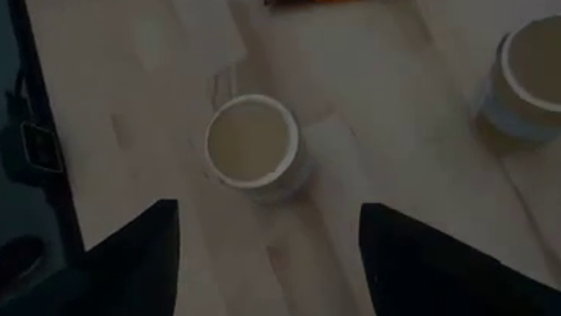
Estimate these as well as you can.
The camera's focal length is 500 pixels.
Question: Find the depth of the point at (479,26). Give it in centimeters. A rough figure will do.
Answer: 40 centimeters.

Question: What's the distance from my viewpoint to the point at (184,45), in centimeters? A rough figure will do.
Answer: 44 centimeters.

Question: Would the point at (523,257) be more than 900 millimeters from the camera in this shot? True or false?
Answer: False.

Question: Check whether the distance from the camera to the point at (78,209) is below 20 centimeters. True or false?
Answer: False.

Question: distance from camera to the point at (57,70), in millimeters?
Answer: 461 millimeters.

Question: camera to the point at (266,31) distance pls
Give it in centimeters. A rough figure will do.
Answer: 43 centimeters.

